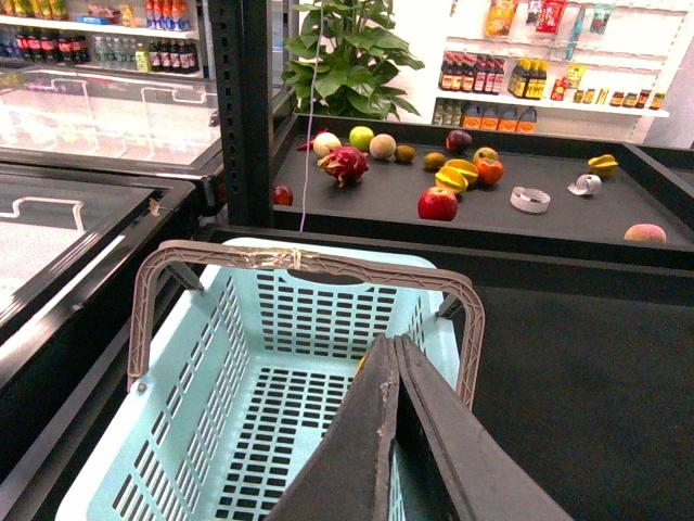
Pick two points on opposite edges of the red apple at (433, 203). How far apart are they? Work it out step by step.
Real span ~ 9.4 cm
Endpoints: (419, 202), (458, 205)
Span in pixels = sqrt((458 - 419)**2 + (205 - 202)**2) = 39 px
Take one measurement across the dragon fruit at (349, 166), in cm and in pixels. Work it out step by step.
Real span ~ 11.2 cm
Endpoints: (333, 150), (361, 179)
Span in pixels = sqrt((361 - 333)**2 + (179 - 150)**2) = 40 px
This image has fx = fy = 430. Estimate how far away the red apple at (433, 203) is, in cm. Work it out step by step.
Distance = focal length * real span / span in pixels = 430 * 9.4 / 39 = 103.6 cm
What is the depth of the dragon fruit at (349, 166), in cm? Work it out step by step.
Distance = focal length * real span / span in pixels = 430 * 11.2 / 40 = 120.4 cm
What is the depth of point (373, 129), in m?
1.552
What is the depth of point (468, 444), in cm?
6.6
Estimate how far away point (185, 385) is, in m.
0.438
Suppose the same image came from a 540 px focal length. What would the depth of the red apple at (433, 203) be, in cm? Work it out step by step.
Distance = focal length * real span / span in pixels = 540 * 9.4 / 39 = 130.2 cm
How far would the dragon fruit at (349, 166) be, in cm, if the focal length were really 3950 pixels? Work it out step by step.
Distance = focal length * real span / span in pixels = 3950 * 11.2 / 40 = 1106.0 cm
